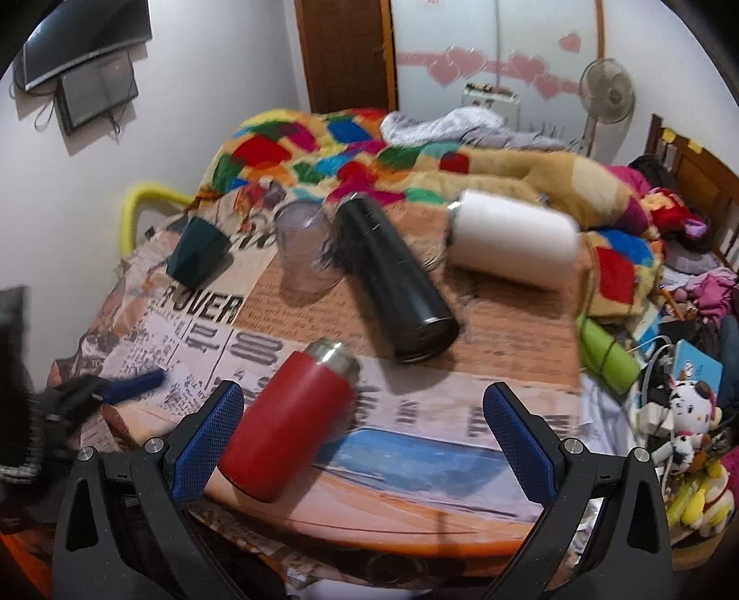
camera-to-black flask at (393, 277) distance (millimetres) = 235
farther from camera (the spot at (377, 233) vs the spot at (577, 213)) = spot at (577, 213)
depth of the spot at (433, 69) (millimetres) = 1421
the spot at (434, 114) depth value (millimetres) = 1681
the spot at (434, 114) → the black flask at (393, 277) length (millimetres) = 2047
